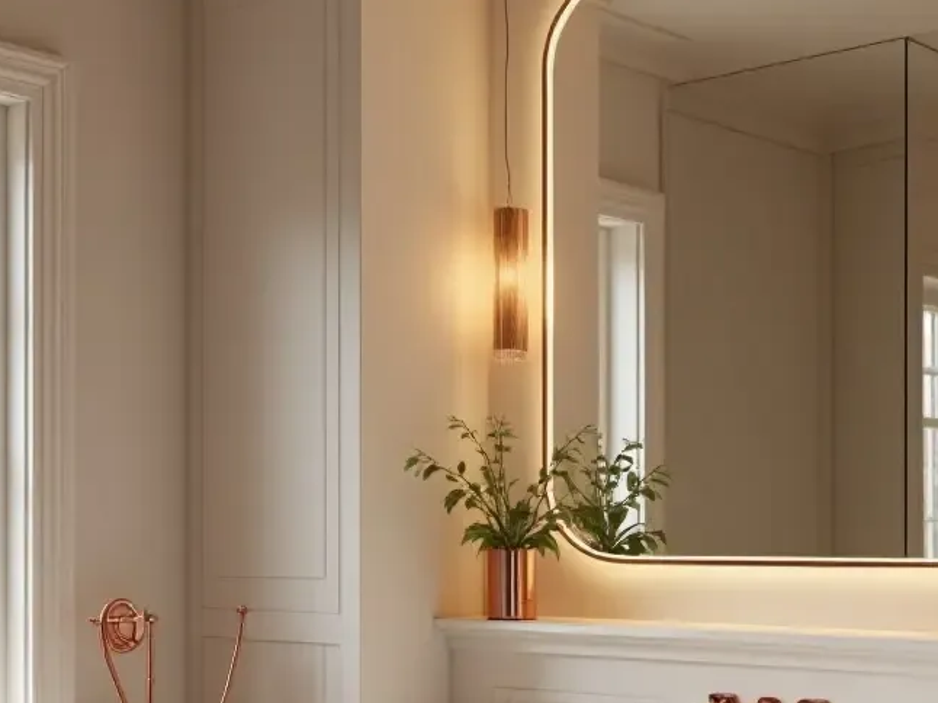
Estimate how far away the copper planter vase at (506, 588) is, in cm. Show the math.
Edge pixels: (509, 549), (509, 620)
Physical size ≈ 17.2 cm
Size in pixels = 620 - 549 = 71 px
Focal length ≈ 1580 px
Distance from the camera = focal length × physical size / size in pixels = 1580 × 17.2 / 71 = 382.8 cm
